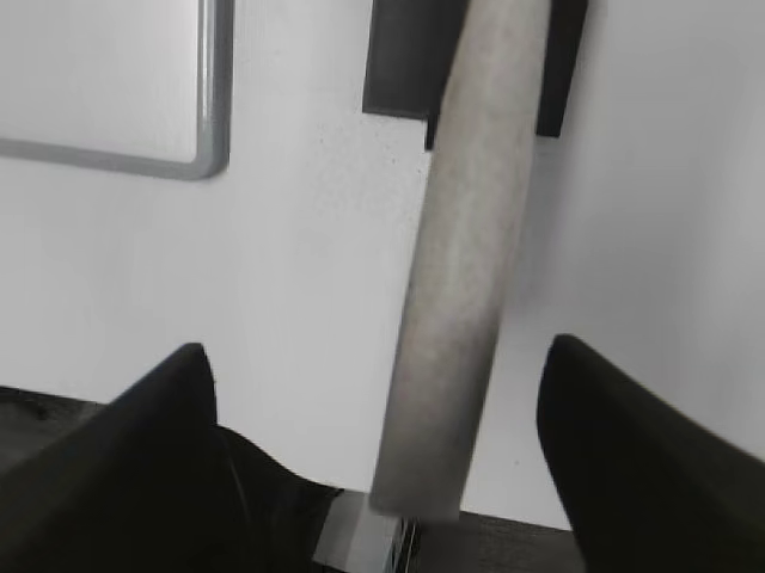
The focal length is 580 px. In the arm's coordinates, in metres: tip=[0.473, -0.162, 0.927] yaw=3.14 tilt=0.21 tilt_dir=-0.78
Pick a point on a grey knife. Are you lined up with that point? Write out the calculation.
Grey knife: pixel (472, 275)
Going straight down, the gripper lands at: (379, 387)
Gap right in the picture ~ 0.018 m
Gap up in the picture ~ 0.030 m
Picture right, in the arm's axes = (cos(yaw), sin(yaw)) = (cos(3.14), sin(3.14)) = (-1.000, 0.002)
Picture up, in the arm's axes = (-sin(yaw), cos(yaw)) = (-0.002, -1.000)
Move = gap right * picture right + gap up * picture up = 0.018 * (-1.000, 0.002) + 0.030 * (-0.002, -1.000) = (-0.018, -0.030) m
New position = tip + move = (0.473, -0.162) + (-0.018, -0.030) = (0.455, -0.192) m
Length of the move = sqrt((-0.018)**2 + (-0.030)**2) = 0.035 m
Lined up (within 0.02 m)? 0.035 >= 0.02, so no
